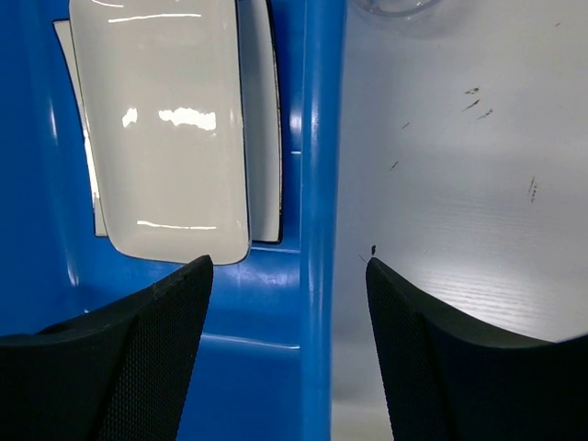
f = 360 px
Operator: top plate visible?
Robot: yes
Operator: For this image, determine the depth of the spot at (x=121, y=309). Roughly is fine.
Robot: 91 millimeters
